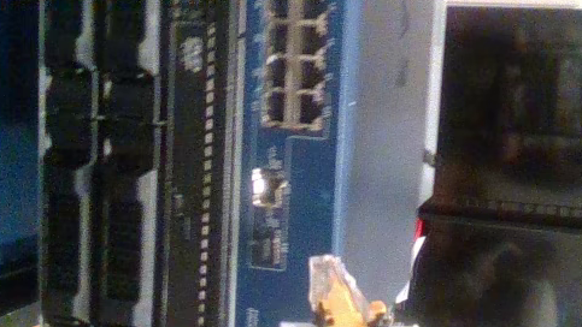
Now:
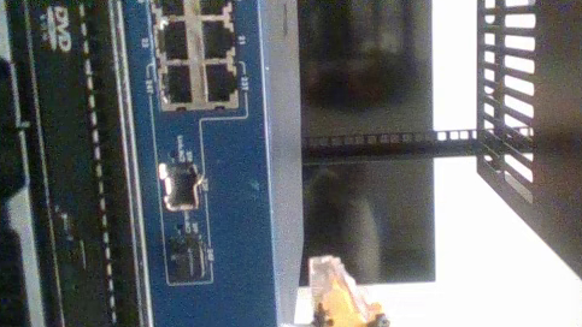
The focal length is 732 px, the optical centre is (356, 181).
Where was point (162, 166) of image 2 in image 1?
[257, 169]
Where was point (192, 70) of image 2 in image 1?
[288, 96]
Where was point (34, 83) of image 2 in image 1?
[171, 93]
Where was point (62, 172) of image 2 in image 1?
[181, 163]
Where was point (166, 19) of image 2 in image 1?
[274, 56]
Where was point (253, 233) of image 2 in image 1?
[319, 235]
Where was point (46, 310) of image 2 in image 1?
[155, 268]
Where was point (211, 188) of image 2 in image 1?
[292, 192]
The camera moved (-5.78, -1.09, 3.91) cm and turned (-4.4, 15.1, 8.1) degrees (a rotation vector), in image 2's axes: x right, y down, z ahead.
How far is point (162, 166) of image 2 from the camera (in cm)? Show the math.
Same point in image 1: (257, 169)
Lens distortion: small
Without the rotation = (257, 169) rotated by (4.4, -15.1, -8.1) degrees = (43, 139)
Parallax in x = 43 − 162 = -119 px
Pixels from centre = 43 − 356 = -313 px
Depth = (focal length × move right − pixels from centre × move ahead) / parallax = (732 × (-5.78) − (-313) × 3.91) / (-119) = (-4230.96 − (-1223.83)) / (-119) = -3007.13 / (-119) = 25.3 cm
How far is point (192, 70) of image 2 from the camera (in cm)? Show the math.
Same point in image 1: (288, 96)
Lens distortion: small
Without the rotation = (288, 96) rotated by (4.4, -15.1, -8.1) degrees = (65, 56)
Parallax in x = 65 − 192 = -127 px
Pixels from centre = 65 − 356 = -291 px
Depth = (focal length × move right − pixels from centre × move ahead) / parallax = (732 × (-5.78) − (-291) × 3.91) / (-127) = (-4230.96 − (-1137.81)) / (-127) = -3093.15 / (-127) = 24.4 cm
